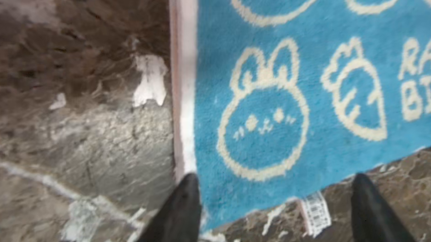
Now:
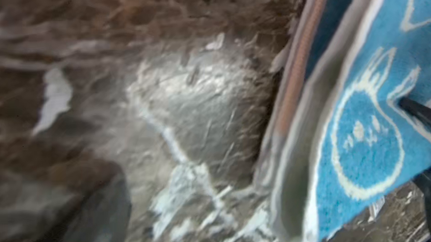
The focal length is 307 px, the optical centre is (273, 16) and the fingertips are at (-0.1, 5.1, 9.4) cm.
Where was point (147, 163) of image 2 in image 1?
[40, 206]
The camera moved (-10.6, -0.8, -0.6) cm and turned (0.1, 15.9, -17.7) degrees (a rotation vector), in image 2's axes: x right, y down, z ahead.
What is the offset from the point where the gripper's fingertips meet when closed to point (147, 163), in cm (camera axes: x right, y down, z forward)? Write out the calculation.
Same point in image 1: (40, 206)
Lens distortion: small
Corrected for the turn = (40, 206) rotated by (-0.1, -15.9, 17.7) degrees = (-210, 151)
Disparity in x = -210 - 147 = -357 px
Pixels from centre = -210 - 273 = -483 px
Depth = (focal length · move right - pixels from centre · move ahead) / disparity = (307 · (-10.6) - (-483) · (-0.6)) / (-357) = (-3254.2 - 289.8) / (-357) = -3544 / (-357) = 9.9 cm
Right of the camera ≈ -4.0 cm
Down from the camera ≈ 4.5 cm
Offset = (right, down, depth) - fingertips = (-4.0, 4.5, 9.9) - (-0.1, 5.1, 9.4) = (-3.9, -0.6, 0.5) cm
If I closed now, would that point be between the fingertips? maybe
